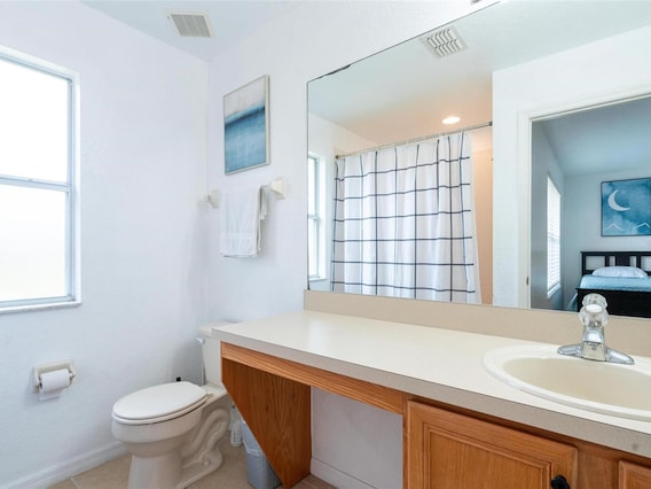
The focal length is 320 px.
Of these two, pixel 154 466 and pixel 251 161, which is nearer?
pixel 154 466

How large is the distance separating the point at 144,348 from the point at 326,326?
135 cm

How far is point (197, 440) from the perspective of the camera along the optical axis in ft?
5.76

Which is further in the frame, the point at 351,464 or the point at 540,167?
the point at 351,464

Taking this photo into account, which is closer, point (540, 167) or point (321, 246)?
point (540, 167)

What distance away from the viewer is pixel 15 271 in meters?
1.63

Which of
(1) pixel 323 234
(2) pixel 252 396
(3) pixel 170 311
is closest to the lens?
(2) pixel 252 396

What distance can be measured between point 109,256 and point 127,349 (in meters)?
0.57

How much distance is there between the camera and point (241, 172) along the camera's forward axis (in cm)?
212

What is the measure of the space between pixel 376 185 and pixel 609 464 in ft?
4.06

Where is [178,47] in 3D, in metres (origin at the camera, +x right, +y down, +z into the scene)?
(-1.00, -1.33, 2.19)

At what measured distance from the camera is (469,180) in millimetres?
1308

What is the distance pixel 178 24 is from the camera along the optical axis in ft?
6.36

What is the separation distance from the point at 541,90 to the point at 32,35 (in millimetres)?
2347

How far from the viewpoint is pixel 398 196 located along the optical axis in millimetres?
1526

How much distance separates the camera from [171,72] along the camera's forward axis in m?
2.17

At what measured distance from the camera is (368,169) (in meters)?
1.60

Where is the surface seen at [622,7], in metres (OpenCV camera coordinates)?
(0.90, -0.72, 0.99)

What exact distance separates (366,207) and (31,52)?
73.7 inches

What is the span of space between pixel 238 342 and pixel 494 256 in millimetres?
1027

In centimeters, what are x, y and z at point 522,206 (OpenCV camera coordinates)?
(71, -14, 118)

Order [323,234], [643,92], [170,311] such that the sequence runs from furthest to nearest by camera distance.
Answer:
[170,311]
[323,234]
[643,92]

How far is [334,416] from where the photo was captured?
162 centimetres
